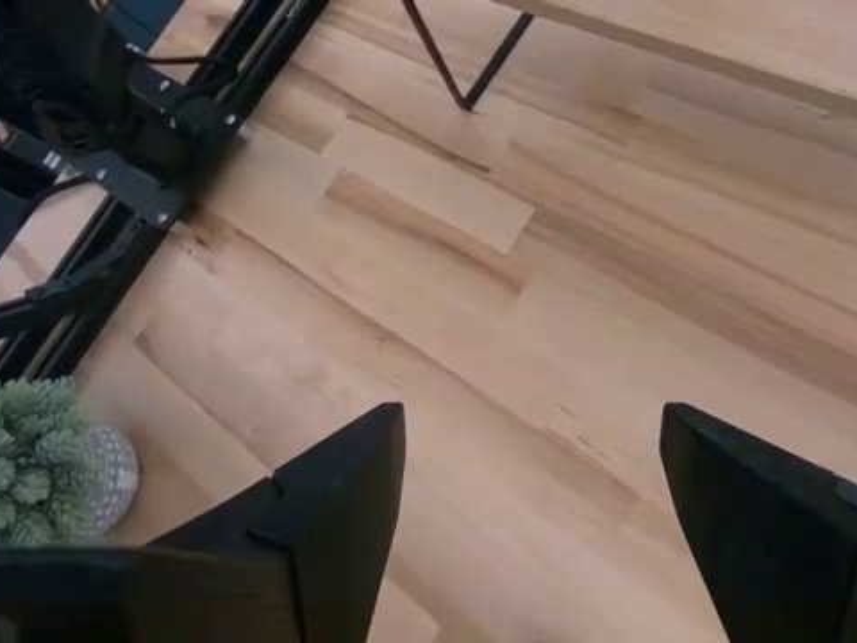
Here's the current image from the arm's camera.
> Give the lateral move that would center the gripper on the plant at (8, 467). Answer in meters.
Left by 0.316 meters.
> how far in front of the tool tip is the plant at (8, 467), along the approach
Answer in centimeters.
About 21.5 centimeters.
